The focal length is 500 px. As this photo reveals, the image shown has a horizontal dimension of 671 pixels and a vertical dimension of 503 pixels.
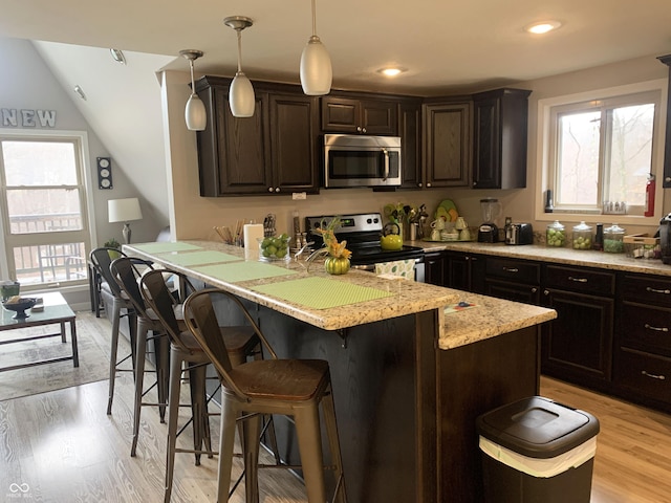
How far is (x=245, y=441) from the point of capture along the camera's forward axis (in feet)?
6.27

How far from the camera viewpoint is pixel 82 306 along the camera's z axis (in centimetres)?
630

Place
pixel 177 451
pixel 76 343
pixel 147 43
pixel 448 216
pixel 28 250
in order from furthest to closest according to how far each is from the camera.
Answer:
pixel 28 250, pixel 448 216, pixel 76 343, pixel 147 43, pixel 177 451

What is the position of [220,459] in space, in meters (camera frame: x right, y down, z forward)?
(-0.40, 0.72, 1.73)

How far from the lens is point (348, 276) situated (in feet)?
7.09

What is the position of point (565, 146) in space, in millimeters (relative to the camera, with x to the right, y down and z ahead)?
(1942, -889, 4230)

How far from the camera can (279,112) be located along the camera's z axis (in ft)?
12.5

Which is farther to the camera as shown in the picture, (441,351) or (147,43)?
(147,43)

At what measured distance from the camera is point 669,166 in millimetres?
3227

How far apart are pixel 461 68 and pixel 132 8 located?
2.38 metres

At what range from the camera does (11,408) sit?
343 cm

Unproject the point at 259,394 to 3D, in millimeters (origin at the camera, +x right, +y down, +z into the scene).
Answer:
(-249, 470, 1646)

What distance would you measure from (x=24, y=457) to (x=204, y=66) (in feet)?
8.81

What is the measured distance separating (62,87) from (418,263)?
4.69m

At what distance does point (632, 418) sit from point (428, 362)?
210cm

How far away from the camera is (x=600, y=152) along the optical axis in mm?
3979

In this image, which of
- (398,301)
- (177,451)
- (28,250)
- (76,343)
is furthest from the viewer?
(28,250)

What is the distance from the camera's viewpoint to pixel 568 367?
354cm

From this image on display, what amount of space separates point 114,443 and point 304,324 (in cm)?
150

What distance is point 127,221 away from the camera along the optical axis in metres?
6.39

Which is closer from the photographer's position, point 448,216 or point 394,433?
point 394,433

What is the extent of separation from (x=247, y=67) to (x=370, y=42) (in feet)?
3.34
